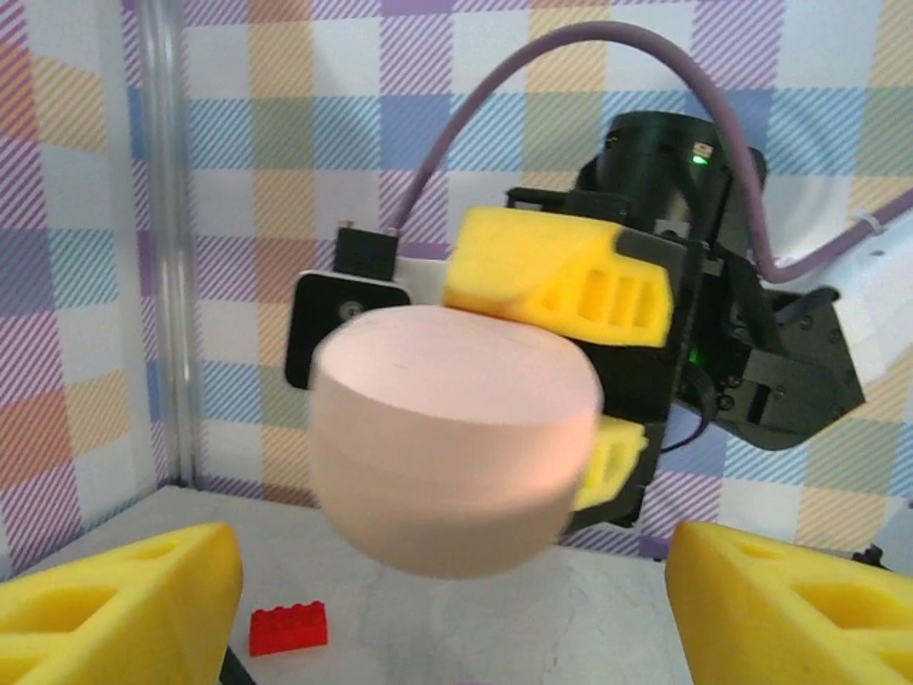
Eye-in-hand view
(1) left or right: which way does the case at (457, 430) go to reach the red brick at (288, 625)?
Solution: left
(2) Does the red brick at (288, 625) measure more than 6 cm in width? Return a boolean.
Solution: false
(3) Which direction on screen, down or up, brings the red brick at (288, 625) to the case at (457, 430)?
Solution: up
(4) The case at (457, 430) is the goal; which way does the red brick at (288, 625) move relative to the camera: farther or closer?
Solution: closer
